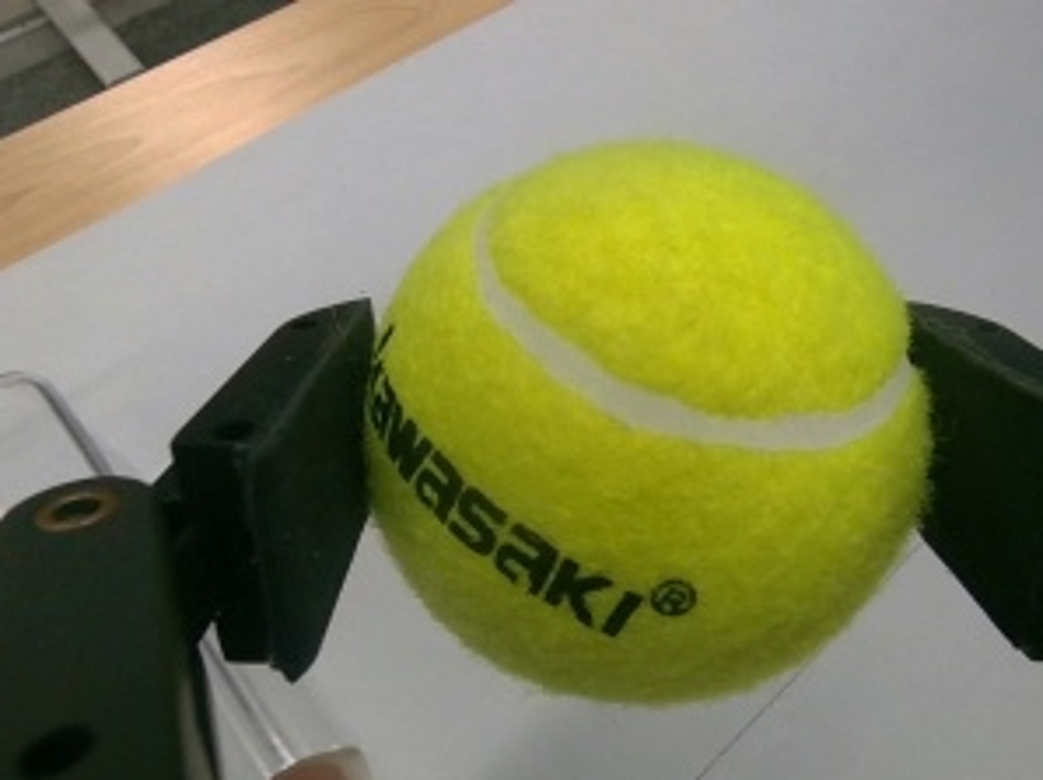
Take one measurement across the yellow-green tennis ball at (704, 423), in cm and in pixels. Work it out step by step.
Actual span ≈ 6.9 cm
Endpoints: (369, 423), (925, 423)
Span in the image = 925 - 369 = 556 px
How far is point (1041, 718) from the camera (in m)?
0.220
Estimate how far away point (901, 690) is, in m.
0.222
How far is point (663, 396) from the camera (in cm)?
8.0
